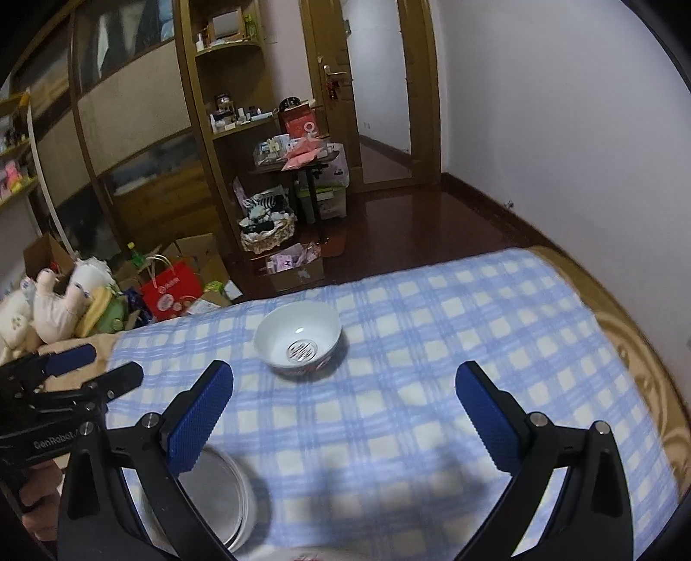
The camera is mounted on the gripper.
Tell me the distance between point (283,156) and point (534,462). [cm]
124.4 cm
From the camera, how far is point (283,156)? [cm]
106.8 cm
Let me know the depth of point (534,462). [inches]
1.8 in
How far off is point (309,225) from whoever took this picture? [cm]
154.9 cm
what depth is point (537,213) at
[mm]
1132 mm
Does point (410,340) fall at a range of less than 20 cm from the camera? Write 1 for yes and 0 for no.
0
